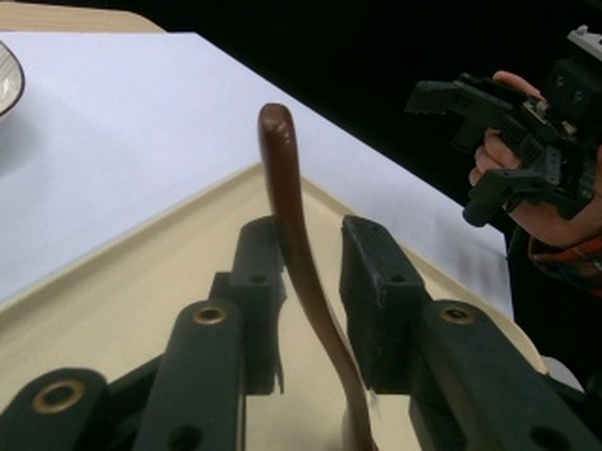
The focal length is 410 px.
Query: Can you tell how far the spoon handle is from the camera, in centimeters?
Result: Around 8.5 cm
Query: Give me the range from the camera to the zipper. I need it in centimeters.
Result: I can't tell, because I don't see any zipper.
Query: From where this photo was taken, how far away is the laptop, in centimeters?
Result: The camera can't see the laptop from here.
